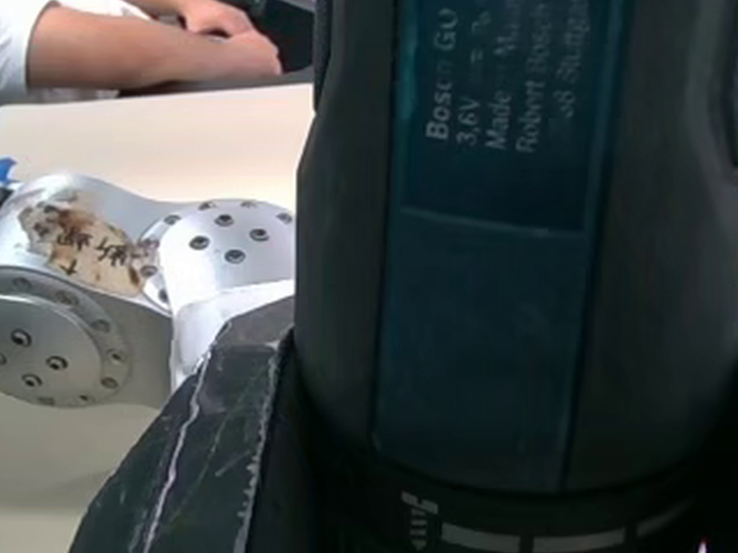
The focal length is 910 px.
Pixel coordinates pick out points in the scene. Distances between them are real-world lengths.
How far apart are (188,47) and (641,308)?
1063 mm

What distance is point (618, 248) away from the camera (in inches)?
2.35

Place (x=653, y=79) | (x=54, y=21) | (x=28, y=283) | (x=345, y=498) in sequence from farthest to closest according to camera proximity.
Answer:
(x=54, y=21) > (x=28, y=283) > (x=345, y=498) > (x=653, y=79)

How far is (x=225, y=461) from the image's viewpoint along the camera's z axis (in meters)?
0.07

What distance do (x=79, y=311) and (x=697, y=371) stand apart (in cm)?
22.9

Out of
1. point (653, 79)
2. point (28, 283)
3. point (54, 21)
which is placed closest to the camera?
point (653, 79)

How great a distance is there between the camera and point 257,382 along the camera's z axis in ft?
0.24

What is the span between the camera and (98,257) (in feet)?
0.90

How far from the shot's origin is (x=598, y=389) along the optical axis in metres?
0.06

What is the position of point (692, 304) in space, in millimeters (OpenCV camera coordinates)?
(23, 2, 63)

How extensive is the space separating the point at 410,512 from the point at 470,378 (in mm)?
14

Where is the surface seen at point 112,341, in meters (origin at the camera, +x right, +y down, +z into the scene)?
(-0.074, 0.019, 0.273)

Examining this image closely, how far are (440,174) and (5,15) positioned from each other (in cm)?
106.3

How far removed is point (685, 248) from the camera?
0.200 ft

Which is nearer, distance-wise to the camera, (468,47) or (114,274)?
(468,47)

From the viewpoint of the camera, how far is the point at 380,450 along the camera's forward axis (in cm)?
7.1

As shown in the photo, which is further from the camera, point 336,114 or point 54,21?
point 54,21

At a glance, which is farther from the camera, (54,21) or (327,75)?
(54,21)

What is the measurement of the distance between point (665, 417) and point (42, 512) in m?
0.28

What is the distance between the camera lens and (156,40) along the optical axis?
40.91 inches

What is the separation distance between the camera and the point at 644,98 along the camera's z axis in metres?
0.06

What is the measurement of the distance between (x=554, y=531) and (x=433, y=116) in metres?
0.03

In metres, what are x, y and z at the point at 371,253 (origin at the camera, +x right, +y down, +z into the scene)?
(0.000, -0.002, 0.065)
